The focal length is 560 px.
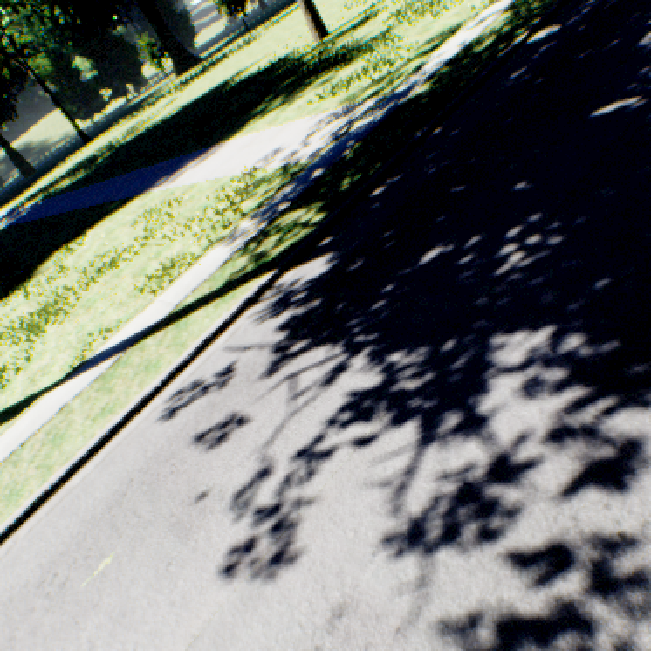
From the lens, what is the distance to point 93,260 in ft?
60.8

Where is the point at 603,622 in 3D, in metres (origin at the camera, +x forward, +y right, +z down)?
(2.95, 1.65, 1.76)

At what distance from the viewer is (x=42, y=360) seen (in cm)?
1321

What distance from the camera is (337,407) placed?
600 centimetres

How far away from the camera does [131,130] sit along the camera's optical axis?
51465 mm

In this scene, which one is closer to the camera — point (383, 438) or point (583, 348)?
point (583, 348)

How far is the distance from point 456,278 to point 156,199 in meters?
16.6

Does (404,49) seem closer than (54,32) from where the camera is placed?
Yes

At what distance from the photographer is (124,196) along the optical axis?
25.5 meters

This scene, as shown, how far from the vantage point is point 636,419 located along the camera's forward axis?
3.93m

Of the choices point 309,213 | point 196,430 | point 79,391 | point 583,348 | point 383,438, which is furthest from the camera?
point 309,213

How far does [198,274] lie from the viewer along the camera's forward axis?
11.8m

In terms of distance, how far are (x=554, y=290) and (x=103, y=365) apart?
26.6 feet

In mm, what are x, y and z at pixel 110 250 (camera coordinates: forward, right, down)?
(18288, -6433, -2092)

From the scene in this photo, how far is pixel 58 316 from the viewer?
15544mm

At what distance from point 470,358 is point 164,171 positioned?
21927 mm

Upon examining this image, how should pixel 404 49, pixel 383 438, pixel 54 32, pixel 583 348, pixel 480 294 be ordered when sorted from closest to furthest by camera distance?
1. pixel 583 348
2. pixel 383 438
3. pixel 480 294
4. pixel 404 49
5. pixel 54 32

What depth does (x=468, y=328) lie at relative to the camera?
5887 mm

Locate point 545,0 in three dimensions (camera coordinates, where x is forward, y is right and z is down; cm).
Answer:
(1416, 525, -747)

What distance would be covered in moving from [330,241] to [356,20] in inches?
964

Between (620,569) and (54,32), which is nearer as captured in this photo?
(620,569)

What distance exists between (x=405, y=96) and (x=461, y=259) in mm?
8252

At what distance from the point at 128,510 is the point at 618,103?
854 cm
